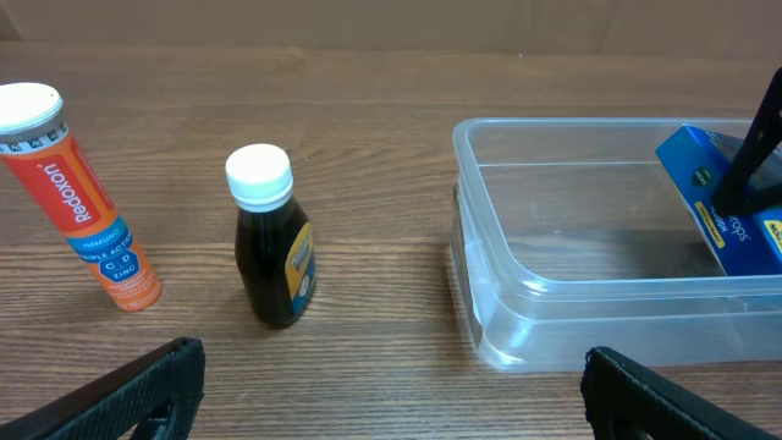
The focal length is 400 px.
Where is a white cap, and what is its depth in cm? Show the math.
Pixel: (257, 164)
Opposite edges: (228, 184), (289, 172)
Span in pixels = √((289 - 228)² + (184 - 172)²) = 62 px
Actual span ≈ 2.8 cm
Distance = focal length × actual span / span in pixels = 400 × 2.8 / 62 = 18.1 cm
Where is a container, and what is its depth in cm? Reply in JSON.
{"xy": [584, 263], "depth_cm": 29.7}
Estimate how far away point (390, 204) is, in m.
0.335
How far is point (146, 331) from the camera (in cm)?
24.2
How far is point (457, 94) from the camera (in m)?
0.483
